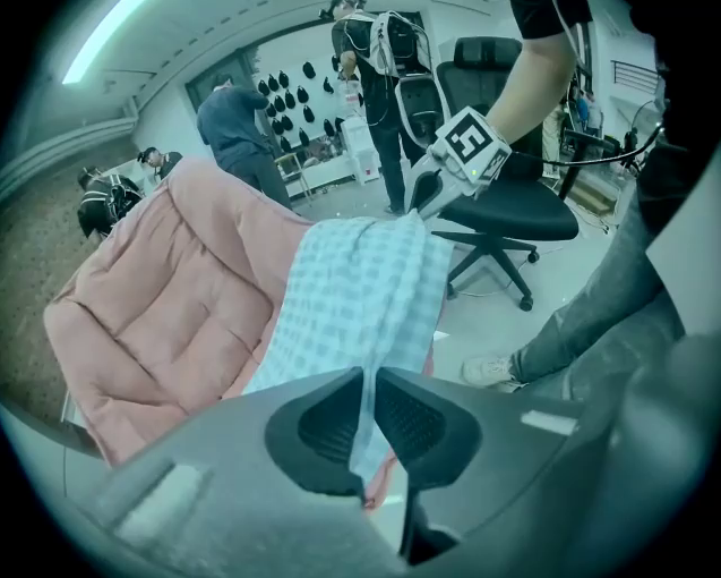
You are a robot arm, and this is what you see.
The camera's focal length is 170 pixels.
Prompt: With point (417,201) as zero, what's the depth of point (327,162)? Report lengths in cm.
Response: 189.8 cm.

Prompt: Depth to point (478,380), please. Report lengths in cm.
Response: 52.5 cm.

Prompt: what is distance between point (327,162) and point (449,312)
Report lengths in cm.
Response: 263.1 cm.

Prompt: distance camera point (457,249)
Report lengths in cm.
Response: 98.9 cm.

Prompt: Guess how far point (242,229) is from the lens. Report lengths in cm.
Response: 30.0 cm.

